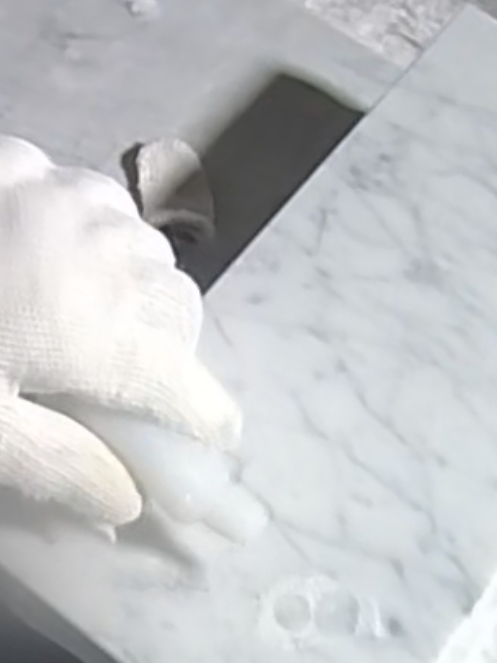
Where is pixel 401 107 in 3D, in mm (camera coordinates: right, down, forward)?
(64, -92, 399)

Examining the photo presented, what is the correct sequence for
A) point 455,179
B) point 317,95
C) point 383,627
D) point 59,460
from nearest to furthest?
point 59,460, point 383,627, point 455,179, point 317,95

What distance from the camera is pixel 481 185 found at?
0.383m

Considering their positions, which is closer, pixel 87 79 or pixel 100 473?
pixel 100 473

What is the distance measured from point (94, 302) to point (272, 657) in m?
0.135

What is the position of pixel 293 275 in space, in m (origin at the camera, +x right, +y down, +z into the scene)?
(0.018, -0.021, 0.368)

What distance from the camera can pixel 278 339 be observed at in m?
0.356

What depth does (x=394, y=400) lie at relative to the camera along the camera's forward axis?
0.341m

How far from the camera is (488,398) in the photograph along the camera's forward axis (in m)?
0.340

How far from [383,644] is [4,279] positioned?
0.558 ft

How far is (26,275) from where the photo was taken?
9.83 inches

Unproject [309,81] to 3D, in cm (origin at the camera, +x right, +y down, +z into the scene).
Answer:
(3.3, -13.0, 50.9)

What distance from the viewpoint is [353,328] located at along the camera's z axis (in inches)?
14.05

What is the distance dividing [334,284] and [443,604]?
0.425 ft

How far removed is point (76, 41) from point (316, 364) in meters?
0.266

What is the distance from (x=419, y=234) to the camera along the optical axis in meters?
0.373

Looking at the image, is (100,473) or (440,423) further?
(440,423)

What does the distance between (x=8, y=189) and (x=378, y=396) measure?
148 mm

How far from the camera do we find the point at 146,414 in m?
0.274

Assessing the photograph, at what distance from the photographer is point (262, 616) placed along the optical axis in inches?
12.24

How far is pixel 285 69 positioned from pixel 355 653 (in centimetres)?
32.3

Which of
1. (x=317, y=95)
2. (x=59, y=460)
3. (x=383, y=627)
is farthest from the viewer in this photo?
(x=317, y=95)
